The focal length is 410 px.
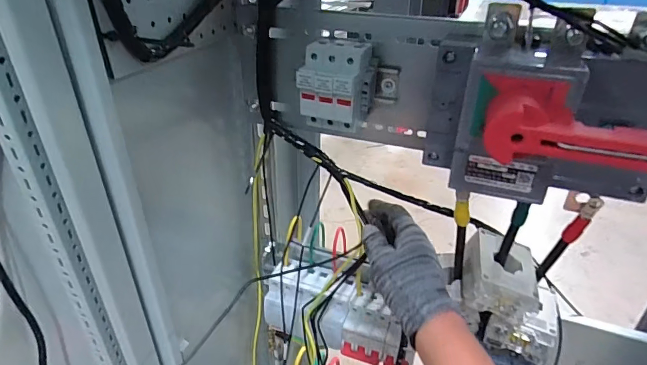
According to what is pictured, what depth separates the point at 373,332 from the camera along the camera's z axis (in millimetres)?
499

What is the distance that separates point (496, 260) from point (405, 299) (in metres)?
0.129

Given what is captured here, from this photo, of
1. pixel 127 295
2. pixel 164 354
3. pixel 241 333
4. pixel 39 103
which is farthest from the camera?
pixel 241 333

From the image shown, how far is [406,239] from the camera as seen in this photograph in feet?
1.275

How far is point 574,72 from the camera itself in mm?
274

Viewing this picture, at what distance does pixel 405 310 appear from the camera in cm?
34.5

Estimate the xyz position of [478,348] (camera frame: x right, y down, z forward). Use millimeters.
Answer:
(123, 132, 325)

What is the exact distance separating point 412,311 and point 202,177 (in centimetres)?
32.9

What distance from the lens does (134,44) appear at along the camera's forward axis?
304 millimetres

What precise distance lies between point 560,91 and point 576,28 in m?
0.051

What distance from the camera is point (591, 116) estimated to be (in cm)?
31.3

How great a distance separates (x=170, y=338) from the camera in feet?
1.341

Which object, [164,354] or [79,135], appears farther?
[164,354]

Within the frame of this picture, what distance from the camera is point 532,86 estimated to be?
0.288 m

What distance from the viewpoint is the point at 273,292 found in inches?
21.04

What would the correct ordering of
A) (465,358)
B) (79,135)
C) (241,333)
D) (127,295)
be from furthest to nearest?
(241,333) > (127,295) > (465,358) > (79,135)

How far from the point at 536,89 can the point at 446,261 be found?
0.238 m

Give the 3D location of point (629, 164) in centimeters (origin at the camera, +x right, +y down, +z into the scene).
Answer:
(18.3, -1.1, 24.6)

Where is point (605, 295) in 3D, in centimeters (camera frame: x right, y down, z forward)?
(109.9, 43.8, 159.7)

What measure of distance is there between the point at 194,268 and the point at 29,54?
0.403 m

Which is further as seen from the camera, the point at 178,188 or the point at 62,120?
the point at 178,188

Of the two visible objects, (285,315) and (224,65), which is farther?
(285,315)
